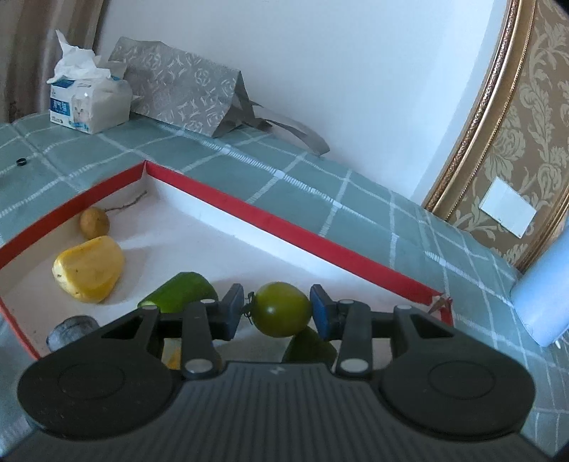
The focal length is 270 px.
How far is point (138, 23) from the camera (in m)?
0.615
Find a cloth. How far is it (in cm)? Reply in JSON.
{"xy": [303, 188], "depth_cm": 36.0}
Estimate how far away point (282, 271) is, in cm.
21.7
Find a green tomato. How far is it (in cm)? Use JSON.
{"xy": [281, 310], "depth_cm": 12.1}
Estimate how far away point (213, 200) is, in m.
0.230
